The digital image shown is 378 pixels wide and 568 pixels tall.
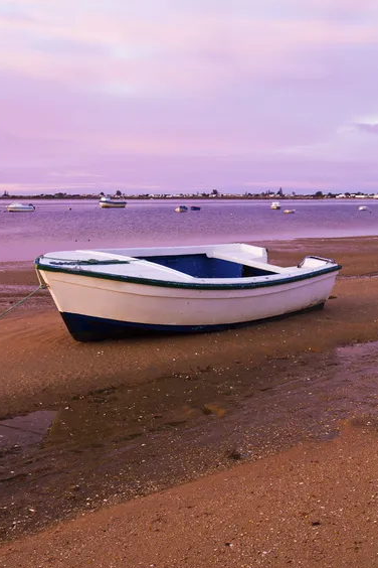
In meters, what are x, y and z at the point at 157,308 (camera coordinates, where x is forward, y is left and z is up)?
(9.24, 0.51, -0.40)

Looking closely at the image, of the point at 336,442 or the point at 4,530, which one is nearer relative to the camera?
the point at 4,530

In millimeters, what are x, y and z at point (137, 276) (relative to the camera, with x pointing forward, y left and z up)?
(8864, 805, 117)

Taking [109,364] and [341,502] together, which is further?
[109,364]

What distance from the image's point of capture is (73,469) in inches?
206

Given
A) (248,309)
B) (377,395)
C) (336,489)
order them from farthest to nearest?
(248,309) → (377,395) → (336,489)

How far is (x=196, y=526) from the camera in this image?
413 centimetres

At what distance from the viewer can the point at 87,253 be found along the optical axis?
10442 millimetres

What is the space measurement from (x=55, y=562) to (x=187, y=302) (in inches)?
235

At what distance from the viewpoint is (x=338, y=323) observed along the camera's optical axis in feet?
35.7

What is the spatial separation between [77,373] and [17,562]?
4274mm

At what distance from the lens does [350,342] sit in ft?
31.9

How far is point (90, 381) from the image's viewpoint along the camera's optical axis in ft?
25.4

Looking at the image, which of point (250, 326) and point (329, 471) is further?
point (250, 326)

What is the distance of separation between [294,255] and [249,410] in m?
17.9

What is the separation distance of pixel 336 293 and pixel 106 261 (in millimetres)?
6800

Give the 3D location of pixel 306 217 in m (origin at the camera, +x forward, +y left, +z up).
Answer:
(72.52, -14.93, 8.52)

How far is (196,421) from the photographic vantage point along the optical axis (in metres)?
6.32

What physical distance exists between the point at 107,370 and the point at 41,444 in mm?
2390

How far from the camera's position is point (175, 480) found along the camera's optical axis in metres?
4.95

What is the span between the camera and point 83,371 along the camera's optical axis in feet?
26.5

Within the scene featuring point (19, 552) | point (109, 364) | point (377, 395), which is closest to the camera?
point (19, 552)

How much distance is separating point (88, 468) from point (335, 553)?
2.43 meters
